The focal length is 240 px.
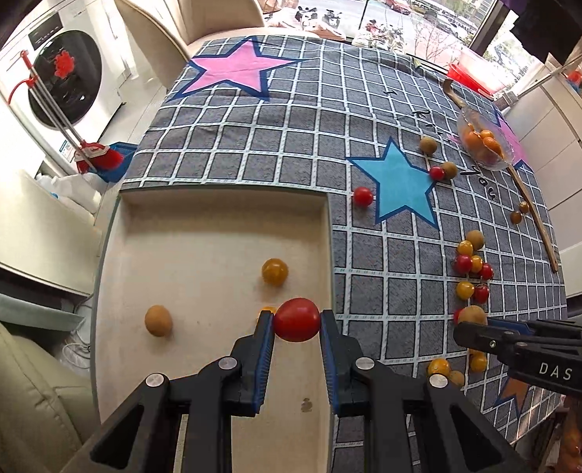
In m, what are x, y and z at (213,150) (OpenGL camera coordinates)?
(-0.092, 0.103, -0.265)

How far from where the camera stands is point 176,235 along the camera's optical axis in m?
0.22

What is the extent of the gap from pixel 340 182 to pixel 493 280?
23.9cm

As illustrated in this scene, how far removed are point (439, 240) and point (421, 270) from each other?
0.164 feet

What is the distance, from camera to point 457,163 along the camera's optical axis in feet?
0.96

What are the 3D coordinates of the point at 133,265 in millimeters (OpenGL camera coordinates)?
(-158, -26, -204)

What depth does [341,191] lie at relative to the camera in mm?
254

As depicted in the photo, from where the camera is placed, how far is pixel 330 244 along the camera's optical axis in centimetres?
19.5

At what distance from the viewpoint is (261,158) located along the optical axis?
263 millimetres

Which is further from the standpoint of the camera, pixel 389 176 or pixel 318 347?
pixel 389 176

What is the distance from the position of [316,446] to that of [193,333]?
0.503 ft

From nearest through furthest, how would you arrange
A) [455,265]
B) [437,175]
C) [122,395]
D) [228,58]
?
[122,395] → [455,265] → [437,175] → [228,58]

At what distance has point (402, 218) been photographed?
0.25m

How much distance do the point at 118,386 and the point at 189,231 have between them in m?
0.18

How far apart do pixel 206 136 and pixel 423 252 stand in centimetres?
28.9

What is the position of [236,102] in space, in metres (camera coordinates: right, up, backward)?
(-0.078, 0.190, -0.298)

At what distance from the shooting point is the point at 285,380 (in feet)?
0.59

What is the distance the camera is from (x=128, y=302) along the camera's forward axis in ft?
0.62

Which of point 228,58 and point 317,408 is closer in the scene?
point 317,408

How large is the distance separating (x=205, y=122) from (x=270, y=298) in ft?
0.77

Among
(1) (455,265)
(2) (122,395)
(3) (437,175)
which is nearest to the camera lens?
(2) (122,395)

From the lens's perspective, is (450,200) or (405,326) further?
(450,200)

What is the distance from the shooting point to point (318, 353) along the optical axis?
19.0cm
